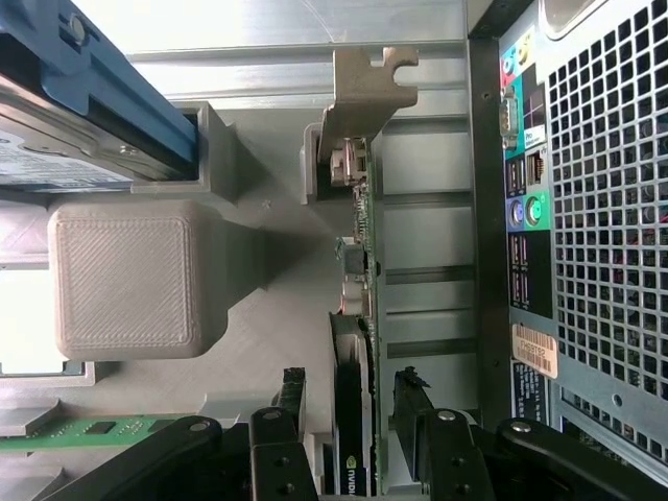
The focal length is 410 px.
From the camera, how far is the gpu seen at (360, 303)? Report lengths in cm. 14 cm
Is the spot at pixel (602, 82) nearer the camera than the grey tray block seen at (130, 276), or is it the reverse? the grey tray block seen at (130, 276)
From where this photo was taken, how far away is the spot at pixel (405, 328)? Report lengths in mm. 222 mm
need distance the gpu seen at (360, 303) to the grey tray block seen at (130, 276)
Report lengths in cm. 9 cm
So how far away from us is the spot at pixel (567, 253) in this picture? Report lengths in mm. 157 mm
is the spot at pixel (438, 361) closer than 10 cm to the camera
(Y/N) N
